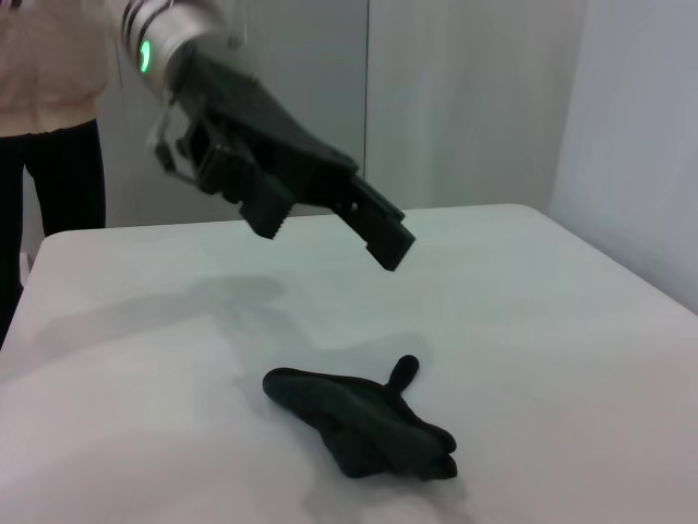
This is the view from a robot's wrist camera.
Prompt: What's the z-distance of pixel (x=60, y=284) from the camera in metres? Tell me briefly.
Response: About 0.609 m from the camera.

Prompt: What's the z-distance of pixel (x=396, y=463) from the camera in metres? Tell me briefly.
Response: About 0.385 m from the camera.

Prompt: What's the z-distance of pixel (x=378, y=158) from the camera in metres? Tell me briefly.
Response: About 1.897 m from the camera.

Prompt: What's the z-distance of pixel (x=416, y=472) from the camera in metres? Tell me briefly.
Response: About 0.382 m from the camera.

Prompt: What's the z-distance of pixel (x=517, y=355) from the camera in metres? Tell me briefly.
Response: About 0.540 m from the camera.

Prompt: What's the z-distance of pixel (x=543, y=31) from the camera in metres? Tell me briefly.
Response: About 1.099 m from the camera.

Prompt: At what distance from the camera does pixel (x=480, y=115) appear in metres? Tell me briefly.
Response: I'd estimate 1.320 m.

